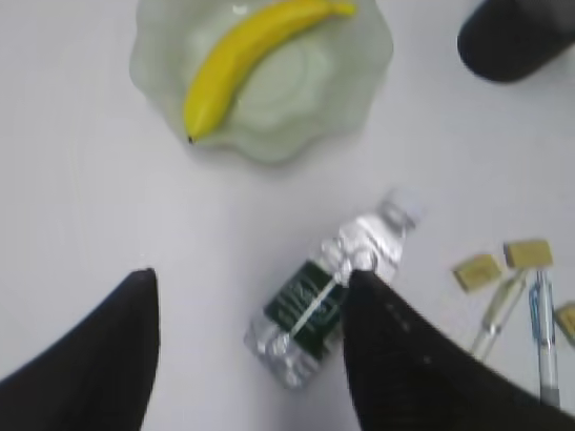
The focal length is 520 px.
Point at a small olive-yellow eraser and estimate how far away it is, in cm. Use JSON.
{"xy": [565, 313], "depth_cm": 41.4}
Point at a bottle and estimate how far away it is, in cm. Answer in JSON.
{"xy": [293, 334], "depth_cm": 36.7}
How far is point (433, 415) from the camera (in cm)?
6.9
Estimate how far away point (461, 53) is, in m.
0.476
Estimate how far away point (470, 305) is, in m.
0.427
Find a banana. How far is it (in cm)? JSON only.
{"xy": [270, 26], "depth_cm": 44.8}
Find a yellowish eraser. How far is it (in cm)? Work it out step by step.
Position in the image: (480, 270)
Edges: (459, 281), (495, 263)
Size in the image = √((495 - 459)² + (281 - 263)²) = 40 px
True size ≈ 3.4 cm
Depth = focal length × true size / size in the image = 520 × 3.4 / 40 = 44.2 cm
